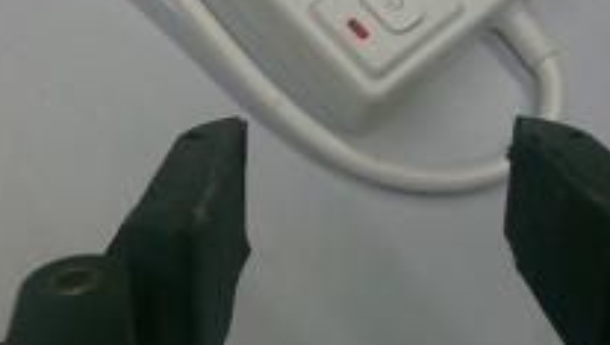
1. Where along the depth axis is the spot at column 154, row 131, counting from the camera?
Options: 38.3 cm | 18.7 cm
18.7 cm
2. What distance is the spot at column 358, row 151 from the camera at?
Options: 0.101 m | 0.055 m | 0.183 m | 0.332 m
0.183 m
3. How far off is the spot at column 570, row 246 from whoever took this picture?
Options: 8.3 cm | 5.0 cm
8.3 cm
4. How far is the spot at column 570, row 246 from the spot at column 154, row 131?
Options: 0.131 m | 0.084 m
0.131 m
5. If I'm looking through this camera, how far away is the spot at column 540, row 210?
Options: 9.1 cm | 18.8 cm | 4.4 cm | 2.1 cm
9.1 cm
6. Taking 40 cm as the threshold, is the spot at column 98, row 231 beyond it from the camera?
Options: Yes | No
No
